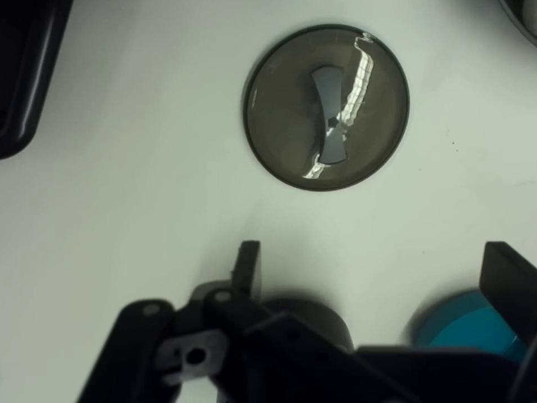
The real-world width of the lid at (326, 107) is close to 11 cm.
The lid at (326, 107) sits 27 cm from the camera.
